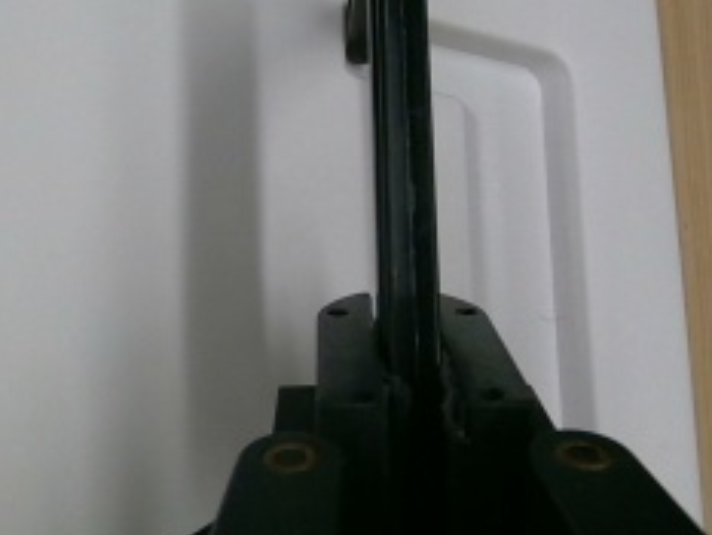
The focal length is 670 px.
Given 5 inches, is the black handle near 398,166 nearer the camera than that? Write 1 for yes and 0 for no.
1
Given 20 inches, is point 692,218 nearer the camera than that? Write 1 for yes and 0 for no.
1
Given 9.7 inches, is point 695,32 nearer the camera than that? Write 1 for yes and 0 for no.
0
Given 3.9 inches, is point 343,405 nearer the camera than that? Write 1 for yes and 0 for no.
1
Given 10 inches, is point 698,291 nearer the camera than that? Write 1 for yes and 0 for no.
0
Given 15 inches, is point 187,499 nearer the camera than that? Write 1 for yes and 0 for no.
1
